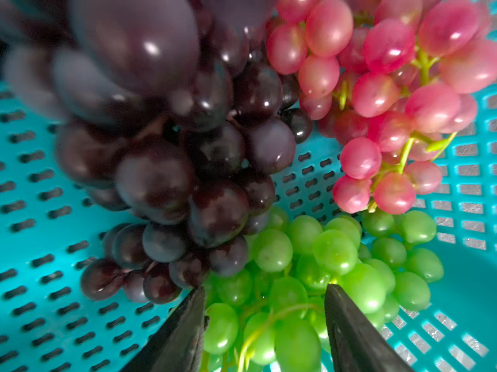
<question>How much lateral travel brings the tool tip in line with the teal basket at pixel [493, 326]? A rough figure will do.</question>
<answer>From here, 0.11 m right.</answer>
